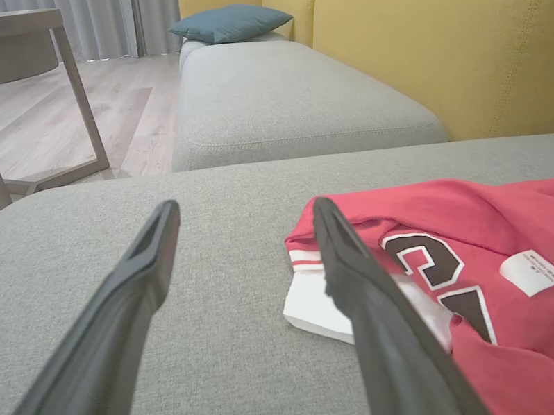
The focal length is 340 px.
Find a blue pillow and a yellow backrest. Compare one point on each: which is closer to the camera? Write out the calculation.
Blue pillow: pixel (224, 25), depth ≈ 160.8 cm
Yellow backrest: pixel (496, 21), depth ≈ 59.5 cm
Compare the depths: 59.5 < 160.8
Closer: yellow backrest
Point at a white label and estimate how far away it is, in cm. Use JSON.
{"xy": [530, 271], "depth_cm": 20.0}
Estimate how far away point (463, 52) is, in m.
0.68
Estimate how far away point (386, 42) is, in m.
0.95
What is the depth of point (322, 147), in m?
0.65
